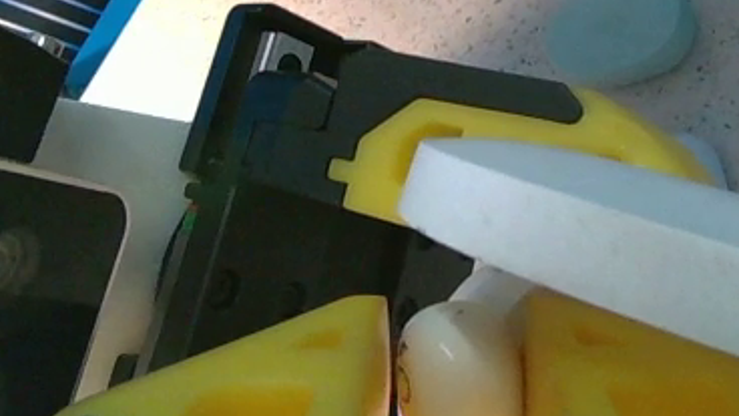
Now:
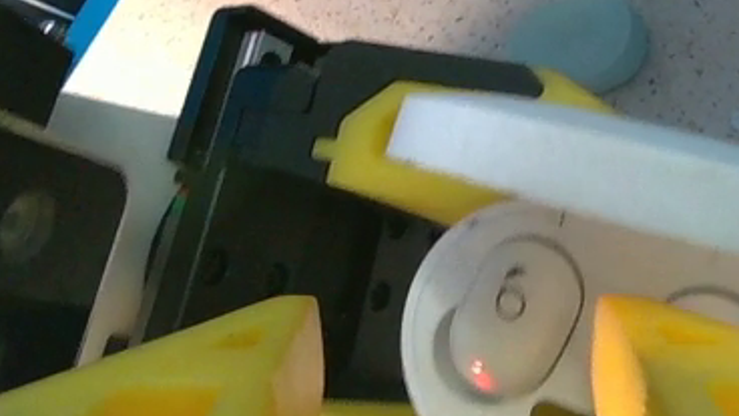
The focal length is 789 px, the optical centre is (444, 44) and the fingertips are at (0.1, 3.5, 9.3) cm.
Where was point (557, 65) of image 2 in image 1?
[598, 57]
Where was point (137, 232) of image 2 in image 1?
[144, 251]
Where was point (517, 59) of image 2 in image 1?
[554, 67]
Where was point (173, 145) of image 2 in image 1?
[185, 154]
